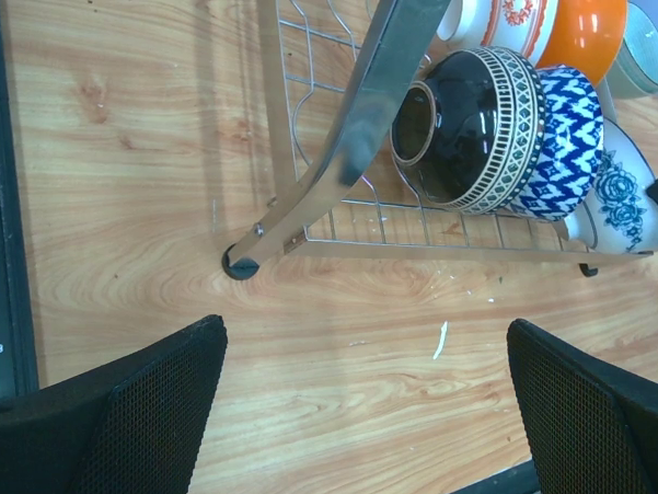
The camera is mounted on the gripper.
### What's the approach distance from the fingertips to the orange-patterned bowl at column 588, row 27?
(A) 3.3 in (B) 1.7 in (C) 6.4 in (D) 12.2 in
(D)

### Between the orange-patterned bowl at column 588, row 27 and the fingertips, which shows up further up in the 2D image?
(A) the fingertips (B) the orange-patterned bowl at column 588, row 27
(B)

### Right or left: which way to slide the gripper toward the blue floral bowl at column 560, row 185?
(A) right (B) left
(A)

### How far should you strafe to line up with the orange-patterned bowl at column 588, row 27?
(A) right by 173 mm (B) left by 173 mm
(A)

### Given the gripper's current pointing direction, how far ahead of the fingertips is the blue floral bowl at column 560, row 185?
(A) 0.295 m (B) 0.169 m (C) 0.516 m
(B)

